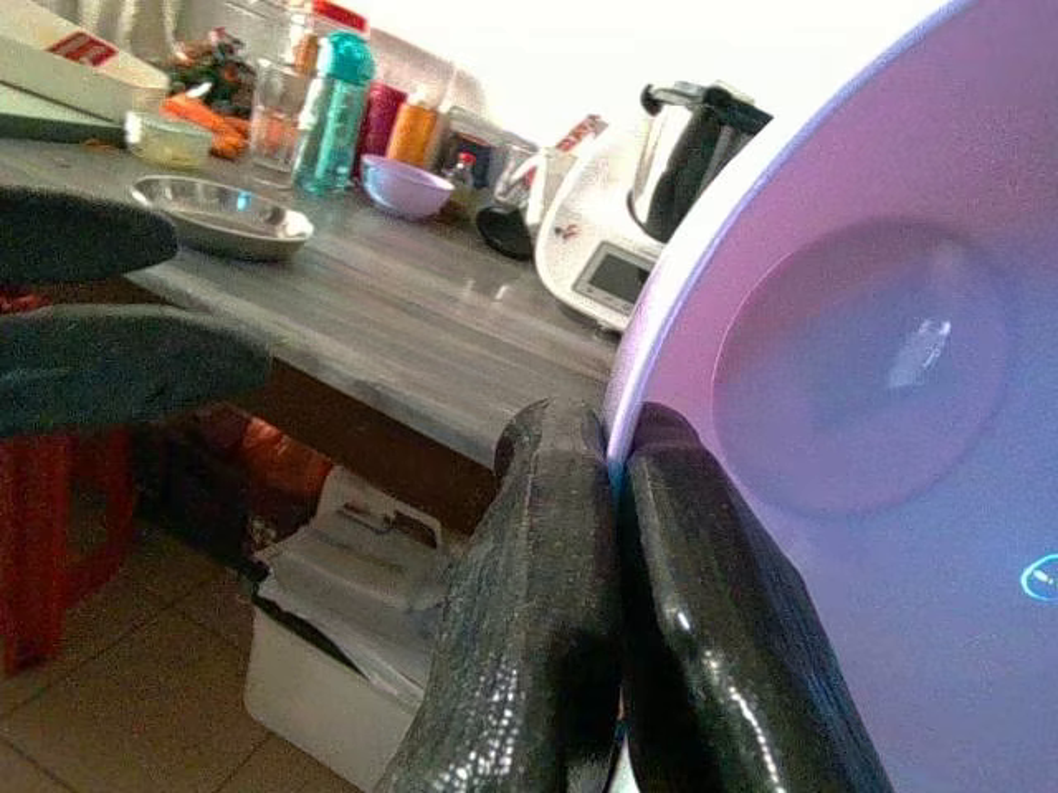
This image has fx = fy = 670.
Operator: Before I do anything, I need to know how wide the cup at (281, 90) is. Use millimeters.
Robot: 53 millimeters
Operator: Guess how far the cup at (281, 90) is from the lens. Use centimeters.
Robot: 80.3 centimeters
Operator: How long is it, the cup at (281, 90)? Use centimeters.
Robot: 13.8 centimeters
